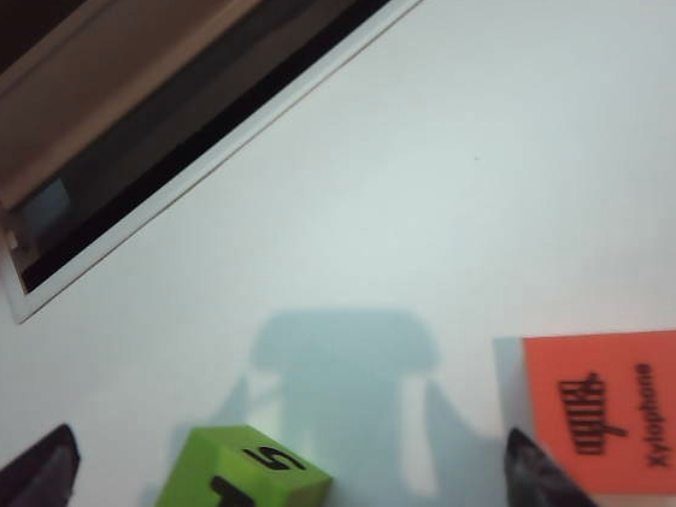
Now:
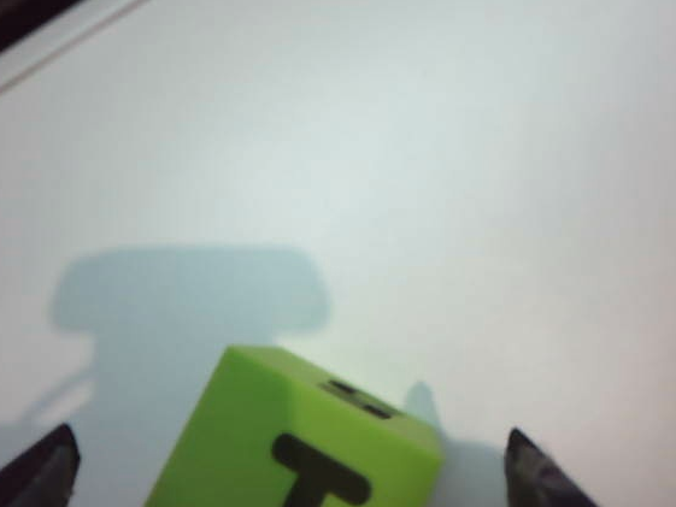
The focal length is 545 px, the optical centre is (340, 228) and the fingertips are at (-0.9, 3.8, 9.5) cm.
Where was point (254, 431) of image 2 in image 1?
[199, 475]
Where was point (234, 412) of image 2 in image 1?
[192, 464]
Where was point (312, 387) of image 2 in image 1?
[235, 452]
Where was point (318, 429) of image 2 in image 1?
[232, 474]
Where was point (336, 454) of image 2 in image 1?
[240, 487]
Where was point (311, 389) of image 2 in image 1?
[232, 454]
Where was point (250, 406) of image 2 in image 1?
[199, 461]
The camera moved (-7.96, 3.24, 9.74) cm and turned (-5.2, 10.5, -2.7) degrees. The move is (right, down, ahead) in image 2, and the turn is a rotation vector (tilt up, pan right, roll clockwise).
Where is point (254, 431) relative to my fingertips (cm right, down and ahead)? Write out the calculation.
In image 1: (199, 475)
Lens distortion: small
Without the rotation = (199, 475) rotated by (5.2, -10.5, 2.7) degrees = (82, 423)
Disparity in x = 82 − 254 = -172 px
Pixels from centre = 82 − 340 = -258 px
Depth = (focal length × move right − pixels from centre × move ahead) / disparity = (545 × (-7.96) − (-258) × 9.74) / (-172) = (-4338.2 − (-2512.92)) / (-172) = -1825.28 / (-172) = 10.6 cm
Right of the camera = (x − centre x) × depth / focal length = (254 − 340) × 10.6 / 545 = -1.7 cm
Down from the camera = (y − centre y) × depth / focal length = (431 − 228) × 10.6 / 545 = 3.9 cm
From the fingertips = (right, down, depth) − fingertips = (-1.7, 3.9, 10.6) − (-0.9, 3.8, 9.5) = (-0.8, 0.1, 1.1) cm
Would the fingertips close on that exact spot? maybe
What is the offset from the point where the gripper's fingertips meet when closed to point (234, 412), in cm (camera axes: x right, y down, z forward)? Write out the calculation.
In image 1: (192, 464)
Lens distortion: small
Without the rotation = (192, 464) rotated by (5.2, -10.5, 2.7) degrees = (75, 412)
Disparity in x = 75 − 234 = -159 px
Pixels from centre = 75 − 340 = -265 px
Depth = (focal length × move right − pixels from centre × move ahead) / disparity = (545 × (-7.96) − (-265) × 9.74) / (-159) = (-4338.2 − (-2581.1)) / (-159) = -1757.1 / (-159) = 11.1 cm
Right of the camera = (x − centre x) × depth / focal length = (234 − 340) × 11.1 / 545 = -2.2 cm
Down from the camera = (y − centre y) × depth / focal length = (412 − 228) × 11.1 / 545 = 3.7 cm
From the fingertips = (right, down, depth) − fingertips = (-2.2, 3.7, 11.1) − (-0.9, 3.8, 9.5) = (-1.3, -0.1, 1.6) cm
Would the fingertips close on that exact spot? maybe
